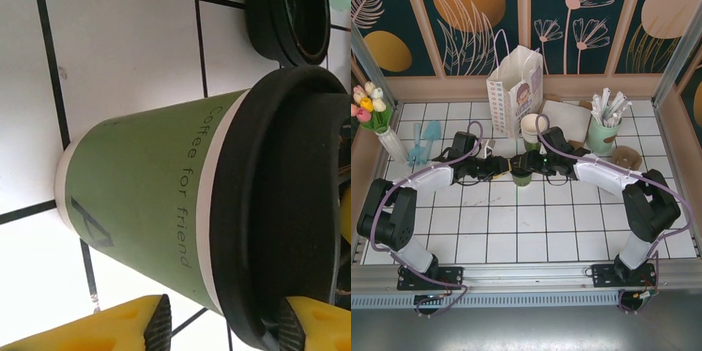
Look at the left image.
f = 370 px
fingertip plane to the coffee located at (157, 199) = 2.3 cm
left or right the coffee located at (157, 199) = left
